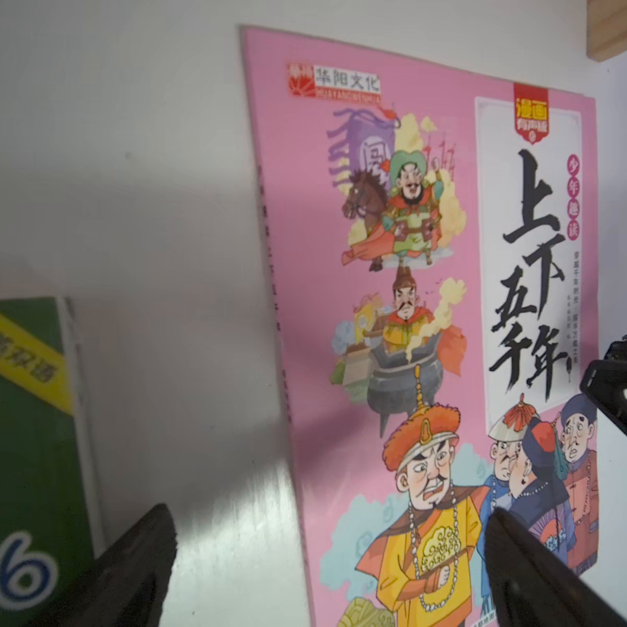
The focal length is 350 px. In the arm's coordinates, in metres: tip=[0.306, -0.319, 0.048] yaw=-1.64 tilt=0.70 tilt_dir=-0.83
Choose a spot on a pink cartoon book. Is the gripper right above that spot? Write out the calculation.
Pink cartoon book: at (429, 179)
Spot straight below the gripper: (296, 488)
Offset right in the image ≈ 0.050 m
Offset up in the image ≈ 0.101 m
Image right, in the arm's axes = (cos(yaw), sin(yaw)) = (cos(-1.64), sin(-1.64)) = (-0.069, -0.998)
Image up, in the arm's axes = (-sin(yaw), cos(yaw)) = (0.998, -0.069)
Move = offset right * image right + offset up * image up = 0.050 * (-0.069, -0.998) + 0.101 * (0.998, -0.069) = (0.097, -0.057) m
New position = tip + move = (0.306, -0.319) + (0.097, -0.057) = (0.403, -0.376) m
Length of the move = sqrt(0.097^2 + (-0.057)^2) = 0.113 m
Lined up (within 0.02 m)? 0.113 >= 0.02, so no
